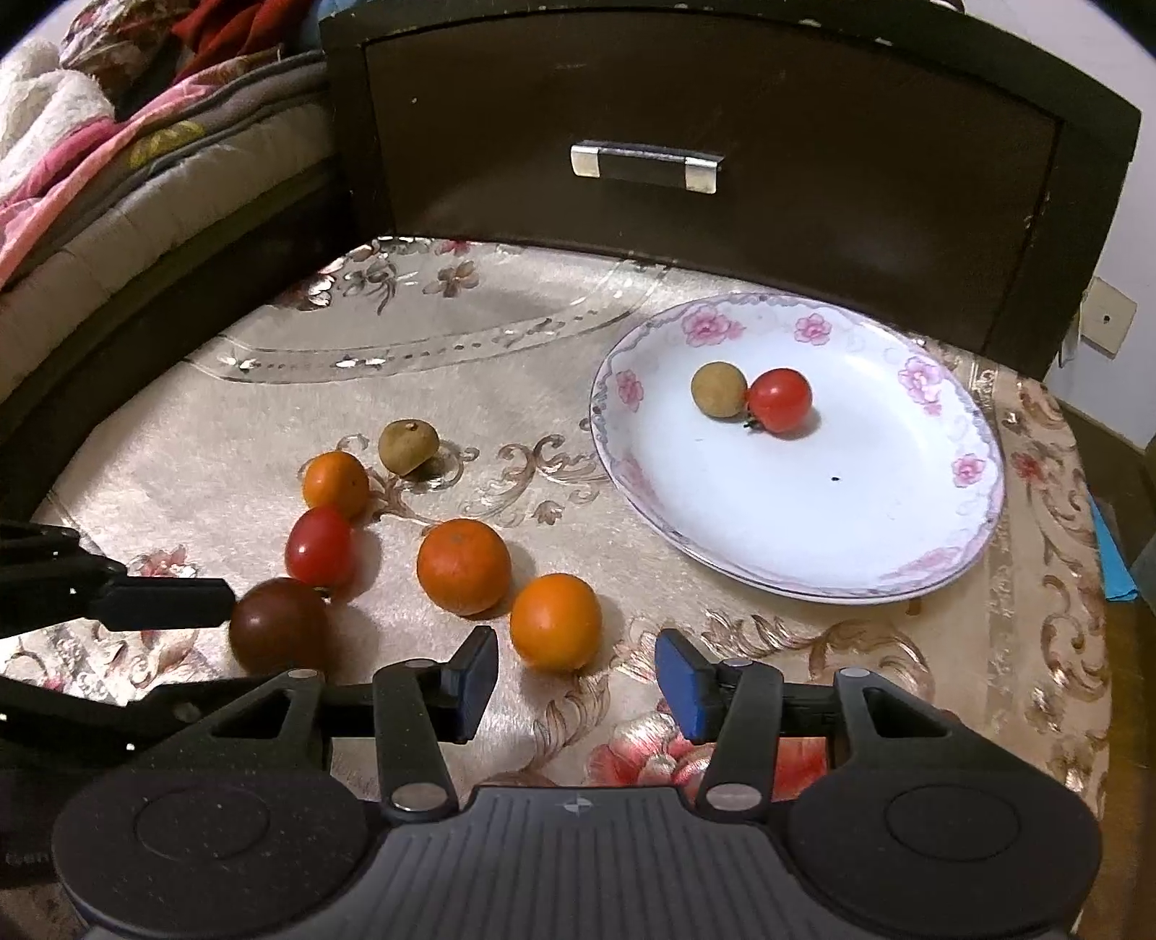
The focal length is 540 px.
[request] Between the small orange at (463, 560) and the tan round fruit at (716, 386), which is tinier in actual size?
[reply] The tan round fruit.
[request] Tell me whether the tan round fruit at (716, 386) needs to go down or up in the image to reach the small orange at (463, 560).
[reply] Down.
[request] left or right: which way must the red cherry tomato at (318, 549) shift to be centred horizontally in the frame?
[reply] Right.
[request] left or right: which way does the white flowered plate at (876, 504) go to reach the red cherry tomato at (318, 549)?
[reply] Left.
[request] Horizontal direction for moving the white flowered plate at (876, 504) to the small orange at (463, 560)? (left/right)
[reply] Left.
[request] Is the red cherry tomato at (318, 549) found to the left or right of the tan round fruit at (716, 386) in this wrist-cam image?
[reply] Left.
[request] Starting from the tan round fruit at (716, 386), which way in the image do you go to reach the red cherry tomato at (318, 549): up or down?
[reply] Down.
